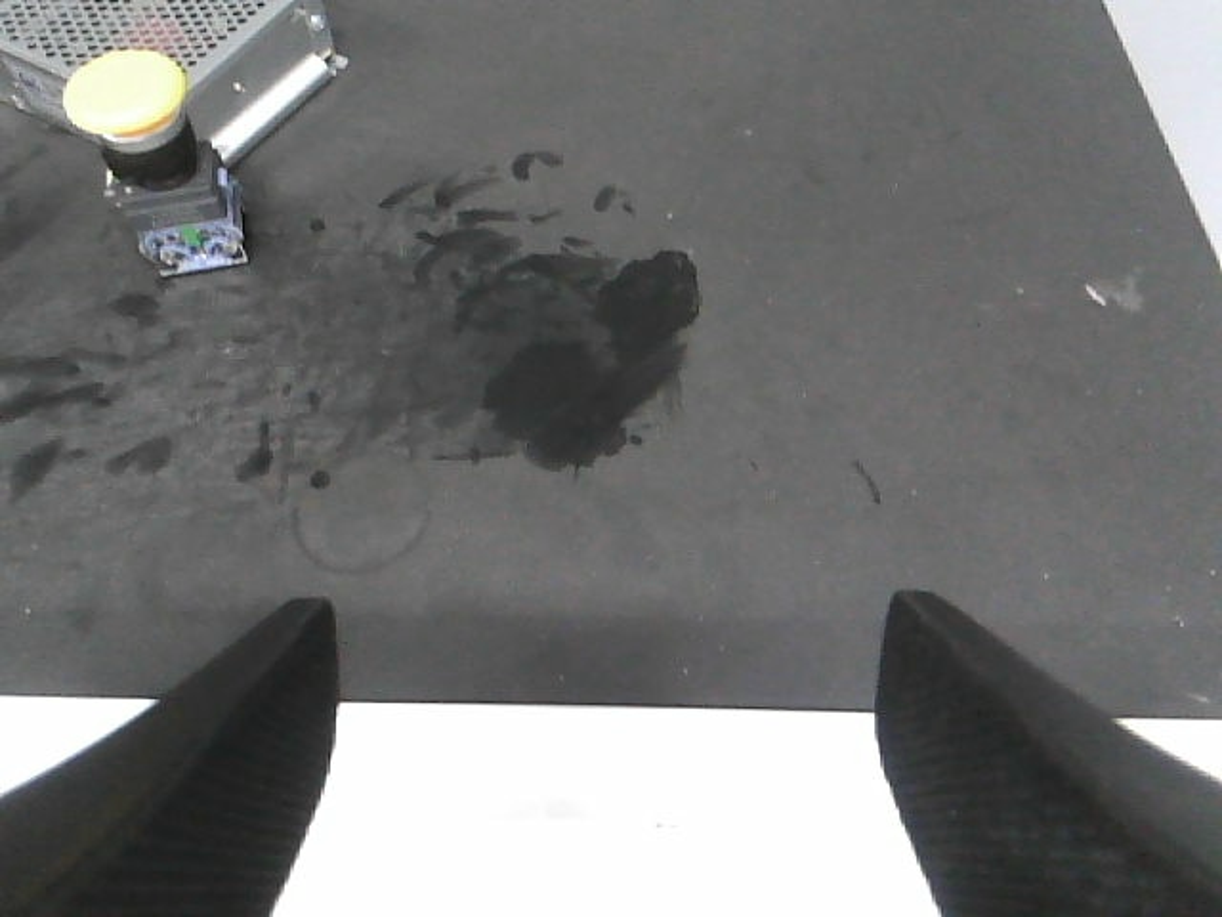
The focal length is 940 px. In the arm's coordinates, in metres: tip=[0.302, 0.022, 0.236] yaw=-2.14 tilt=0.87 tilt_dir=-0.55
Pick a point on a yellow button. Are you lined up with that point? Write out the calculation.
Yellow button: pixel (125, 94)
Going straight down, the gripper lands at: (609, 809)
Offset right in the picture ≈ -0.161 m
Offset up in the picture ≈ 0.214 m
Picture right, in the arm's axes = (cos(yaw), sin(yaw)) = (cos(-2.14), sin(-2.14)) = (-0.539, -0.842)
Picture up, in the arm's axes = (-sin(yaw), cos(yaw)) = (0.842, -0.539)
Move = offset right × picture right + offset up × picture up = -0.161 × (-0.539, -0.842) + 0.214 × (0.842, -0.539) = (0.267, 0.020) m
Goal = tip + move = (0.302, 0.022) + (0.267, 0.020) = (0.569, 0.042) m
Length of the move = √(0.267² + 0.020²) = 0.268 m
Lined up (within 0.02 m)? 0.268 ≥ 0.02, so no
